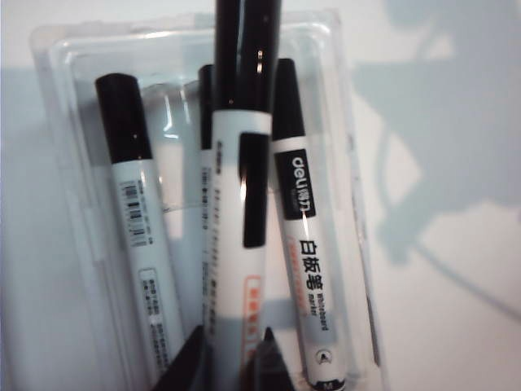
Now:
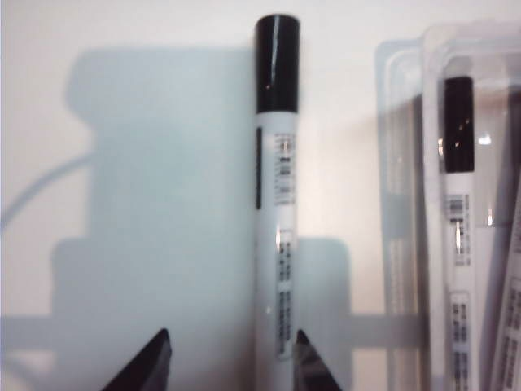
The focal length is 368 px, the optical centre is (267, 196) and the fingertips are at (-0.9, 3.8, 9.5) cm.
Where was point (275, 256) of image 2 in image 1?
out of view
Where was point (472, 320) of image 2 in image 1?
[163, 293]
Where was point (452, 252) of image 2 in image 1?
[131, 234]
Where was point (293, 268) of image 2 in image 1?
out of view
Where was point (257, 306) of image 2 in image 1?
out of view
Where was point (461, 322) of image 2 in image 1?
[152, 296]
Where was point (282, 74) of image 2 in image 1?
out of view
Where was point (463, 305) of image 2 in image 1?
[151, 280]
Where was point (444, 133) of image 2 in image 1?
[102, 126]
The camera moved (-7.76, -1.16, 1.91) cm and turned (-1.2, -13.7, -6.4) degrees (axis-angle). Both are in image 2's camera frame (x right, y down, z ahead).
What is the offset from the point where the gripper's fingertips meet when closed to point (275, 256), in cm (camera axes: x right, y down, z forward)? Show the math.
Match in image 1: out of view, so can't triangulate
Depth: about 12.5 cm
Right of the camera = (x - centre x) * depth / focal length = (275 - 267) * 12.5 / 368 = 0.3 cm
Down from the camera = (y - centre y) * depth / focal length = (256 - 196) * 12.5 / 368 = 2.0 cm
Offset = (right, down, depth) - fingertips = (0.3, 2.0, 12.5) - (-0.9, 3.8, 9.5) = (1.2, -1.8, 3.0) cm
Would the fingertips close on that exact spot? no
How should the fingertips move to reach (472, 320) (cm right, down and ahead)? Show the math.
Match in image 1: (163, 293)
Lens distortion: small
Without the rotation = (163, 293) rotated by (1.2, 13.7, 6.4) degrees = (245, 274)
Parallax in x = 245 - 472 = -227 px
Pixels from centre = 245 - 267 = -22 px
Depth = (focal length * move right - pixels from centre * move ahead) / parallax = (368 * (-7.76) - (-22) * 1.91) / (-227) = (-2855.68 - (-42.02)) / (-227) = -2813.66 / (-227) = 12.4 cm
Right of the camera = (x - centre x) * depth / focal length = (472 - 267) * 12.4 / 368 = 6.9 cm
Down from the camera = (y - centre y) * depth / focal length = (320 - 196) * 12.4 / 368 = 4.2 cm
Offset = (right, down, depth) - fingertips = (6.9, 4.2, 12.4) - (-0.9, 3.8, 9.5) = (7.8, 0.4, 2.9) cm
Would the fingertips close on that exact spot? no
